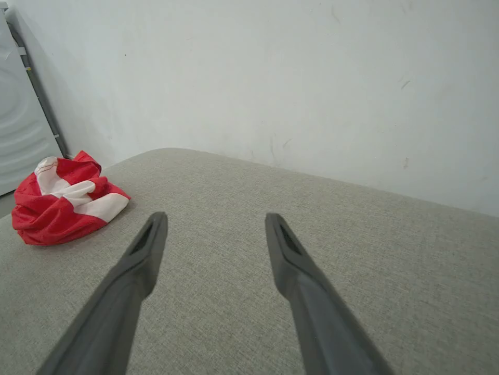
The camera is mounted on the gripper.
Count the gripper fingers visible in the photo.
Two gripper fingers.

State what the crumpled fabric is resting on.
The crumpled fabric is resting on a grey, textured, padded-looking surface.

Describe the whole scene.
Two dark gripper fingers reach over a broad grey textured surface set against a pale, slightly scuffed wall. A bunched-up red and white cloth lies on the left, and part of a whitish ridged object shows at the left edge.

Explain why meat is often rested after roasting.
Resting lets the juices settle and thicken, so less liquid runs out when the meat is carved.

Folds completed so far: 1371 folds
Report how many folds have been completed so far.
1371 folds have been completed so far.

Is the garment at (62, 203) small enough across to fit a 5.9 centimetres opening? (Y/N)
N

